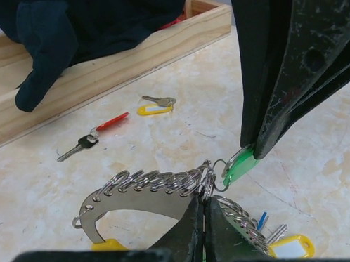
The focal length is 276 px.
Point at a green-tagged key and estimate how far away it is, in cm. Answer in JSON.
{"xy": [237, 168], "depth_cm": 15.6}
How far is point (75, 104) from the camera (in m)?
0.389
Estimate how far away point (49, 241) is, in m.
0.252
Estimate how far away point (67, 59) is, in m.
0.322
